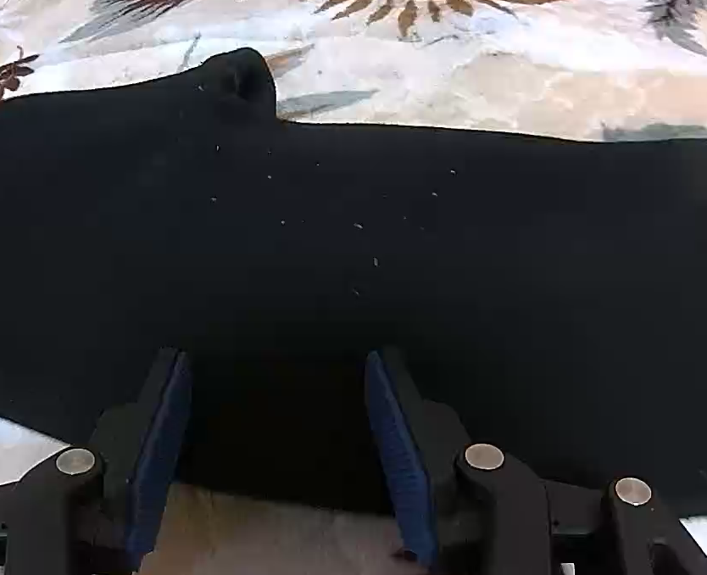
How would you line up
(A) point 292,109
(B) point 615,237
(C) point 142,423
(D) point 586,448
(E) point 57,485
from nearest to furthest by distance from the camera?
(E) point 57,485, (C) point 142,423, (D) point 586,448, (B) point 615,237, (A) point 292,109

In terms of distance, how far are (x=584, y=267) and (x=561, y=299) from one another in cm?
1.3

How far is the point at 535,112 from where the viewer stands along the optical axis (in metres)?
0.189

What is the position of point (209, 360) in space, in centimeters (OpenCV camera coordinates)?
(-3.8, 2.0, 13.5)

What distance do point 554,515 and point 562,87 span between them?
174 millimetres

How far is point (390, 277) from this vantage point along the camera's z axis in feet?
0.451

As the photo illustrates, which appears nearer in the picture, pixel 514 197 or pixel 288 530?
pixel 288 530

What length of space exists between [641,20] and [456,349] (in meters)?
0.211

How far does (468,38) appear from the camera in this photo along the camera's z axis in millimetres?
218

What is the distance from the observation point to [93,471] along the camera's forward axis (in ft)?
0.240

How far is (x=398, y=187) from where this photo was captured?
5.99 inches

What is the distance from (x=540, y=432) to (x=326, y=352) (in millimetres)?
57

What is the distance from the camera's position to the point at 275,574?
11.5 cm

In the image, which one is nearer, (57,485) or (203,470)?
(57,485)

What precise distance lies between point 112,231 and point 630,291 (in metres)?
0.158

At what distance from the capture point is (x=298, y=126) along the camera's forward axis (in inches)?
6.64

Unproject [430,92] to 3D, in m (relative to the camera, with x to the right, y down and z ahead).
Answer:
(0.034, -0.079, 0.205)

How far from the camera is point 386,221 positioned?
0.146 meters

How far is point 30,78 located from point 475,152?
301 millimetres

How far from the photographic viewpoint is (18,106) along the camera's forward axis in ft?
0.634

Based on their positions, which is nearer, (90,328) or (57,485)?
(57,485)

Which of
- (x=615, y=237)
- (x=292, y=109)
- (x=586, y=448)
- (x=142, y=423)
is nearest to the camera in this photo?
(x=142, y=423)

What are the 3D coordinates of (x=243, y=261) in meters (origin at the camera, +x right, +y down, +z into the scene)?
(-0.031, -0.007, 0.143)
